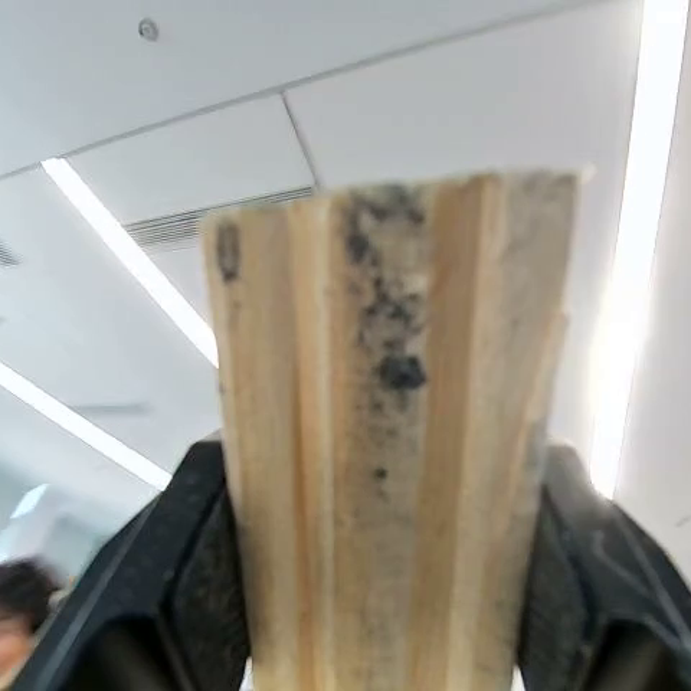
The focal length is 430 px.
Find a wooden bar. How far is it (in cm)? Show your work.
Location: (387, 320)
Endpoints: (223, 431), (540, 431)
Size in the image = 540 - 223 = 317 px
Physical size ≈ 4.7 cm
Depth = focal length × physical size / size in the image = 430 × 4.7 / 317 = 6.4 cm
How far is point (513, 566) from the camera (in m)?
0.067
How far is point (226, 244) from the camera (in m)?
0.062
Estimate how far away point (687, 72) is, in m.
0.921
